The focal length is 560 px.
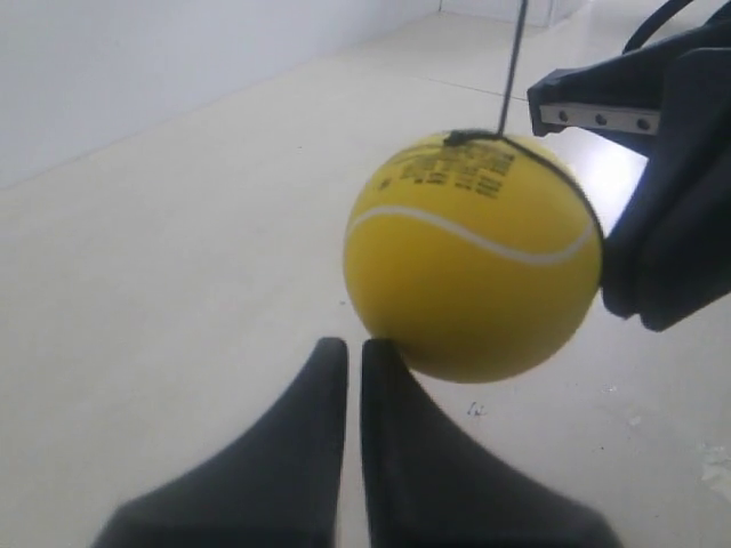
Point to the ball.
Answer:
(474, 257)

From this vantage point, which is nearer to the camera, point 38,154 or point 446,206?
point 446,206

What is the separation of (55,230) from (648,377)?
0.461 m

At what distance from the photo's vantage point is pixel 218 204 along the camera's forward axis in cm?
50.8

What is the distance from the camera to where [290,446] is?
7.3cm

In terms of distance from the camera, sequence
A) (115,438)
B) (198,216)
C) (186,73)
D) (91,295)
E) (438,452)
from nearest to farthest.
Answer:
(438,452) → (115,438) → (91,295) → (198,216) → (186,73)

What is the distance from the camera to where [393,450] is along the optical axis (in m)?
0.074

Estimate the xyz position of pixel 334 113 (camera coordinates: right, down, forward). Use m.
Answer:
(-0.035, -0.163, 0.678)

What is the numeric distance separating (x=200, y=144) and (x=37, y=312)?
0.272m

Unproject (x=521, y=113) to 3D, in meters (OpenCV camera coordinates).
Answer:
(0.187, -0.160, 0.668)

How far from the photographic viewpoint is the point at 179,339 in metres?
0.372

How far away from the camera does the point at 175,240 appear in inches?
18.26

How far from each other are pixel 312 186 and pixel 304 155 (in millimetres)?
66

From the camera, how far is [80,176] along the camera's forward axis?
552mm

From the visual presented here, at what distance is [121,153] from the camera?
0.591 metres

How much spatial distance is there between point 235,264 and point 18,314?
149 mm

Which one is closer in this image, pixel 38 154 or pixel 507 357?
pixel 507 357

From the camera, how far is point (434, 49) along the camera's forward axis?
87.9 cm
